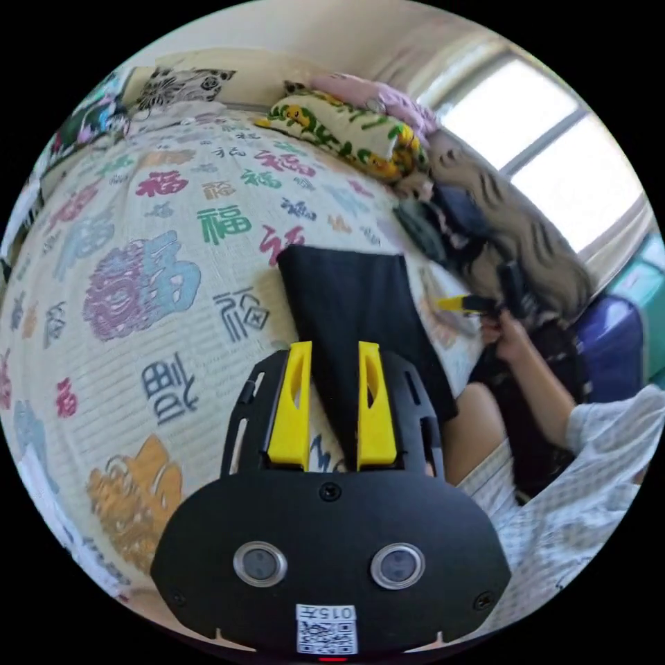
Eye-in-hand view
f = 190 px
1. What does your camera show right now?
A gripper with yellow jaws is held over a folded black cloth on a bed covered with colorful Chinese characters, while a person in light checked clothing sits at the right.
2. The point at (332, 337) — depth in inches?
11.0 inches
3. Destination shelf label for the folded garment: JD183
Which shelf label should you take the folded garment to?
The folded garment should go to the shelf labeled JD183.
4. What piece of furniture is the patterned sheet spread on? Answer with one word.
Bed
